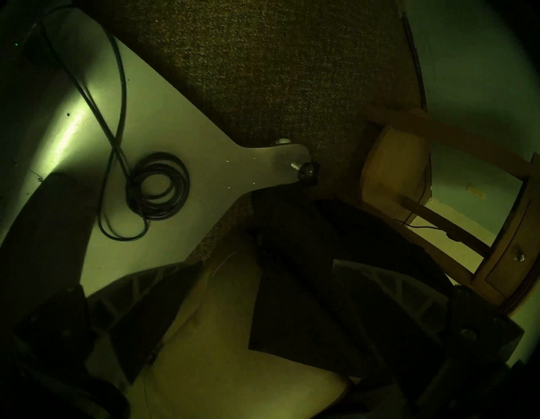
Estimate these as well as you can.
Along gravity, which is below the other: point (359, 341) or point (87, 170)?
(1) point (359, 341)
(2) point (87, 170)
2
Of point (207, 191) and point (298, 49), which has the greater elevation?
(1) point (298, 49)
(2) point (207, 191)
2
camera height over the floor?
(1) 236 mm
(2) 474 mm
2
